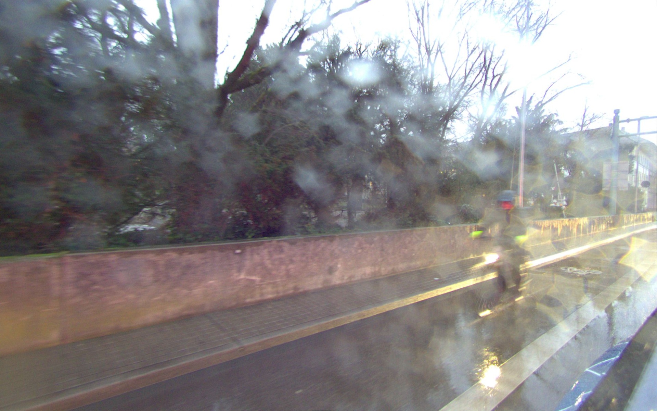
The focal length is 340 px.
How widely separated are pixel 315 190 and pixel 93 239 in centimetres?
510

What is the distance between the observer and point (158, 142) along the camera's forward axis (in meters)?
6.22

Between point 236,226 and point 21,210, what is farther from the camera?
point 236,226

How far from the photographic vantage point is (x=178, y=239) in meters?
5.62

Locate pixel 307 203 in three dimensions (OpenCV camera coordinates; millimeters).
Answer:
(-353, 47, 6982)

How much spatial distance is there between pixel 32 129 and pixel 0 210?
1055 mm

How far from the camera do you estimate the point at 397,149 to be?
318 inches

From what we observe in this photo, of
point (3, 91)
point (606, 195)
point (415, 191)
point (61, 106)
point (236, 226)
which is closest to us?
point (3, 91)

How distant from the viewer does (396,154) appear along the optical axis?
9153 millimetres

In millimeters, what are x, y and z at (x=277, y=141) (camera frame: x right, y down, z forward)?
(-1036, -1276, 7575)

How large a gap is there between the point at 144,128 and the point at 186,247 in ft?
7.76

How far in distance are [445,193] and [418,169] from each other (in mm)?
1537

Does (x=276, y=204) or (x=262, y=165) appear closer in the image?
(x=276, y=204)

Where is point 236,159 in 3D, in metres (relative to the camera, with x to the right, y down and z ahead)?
(-1.54, -0.71, 5.98)

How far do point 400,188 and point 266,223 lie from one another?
13.1 feet

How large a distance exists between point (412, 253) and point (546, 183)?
15.9m

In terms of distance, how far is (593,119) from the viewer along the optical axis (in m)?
21.3

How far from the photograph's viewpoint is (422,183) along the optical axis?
30.0 ft

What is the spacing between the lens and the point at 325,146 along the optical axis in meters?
8.13

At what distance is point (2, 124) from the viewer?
4.24 meters

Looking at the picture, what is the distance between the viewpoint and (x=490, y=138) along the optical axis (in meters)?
20.0

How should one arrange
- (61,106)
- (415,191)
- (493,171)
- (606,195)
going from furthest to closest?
(606,195) → (493,171) → (415,191) → (61,106)

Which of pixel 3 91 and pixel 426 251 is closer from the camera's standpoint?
pixel 3 91
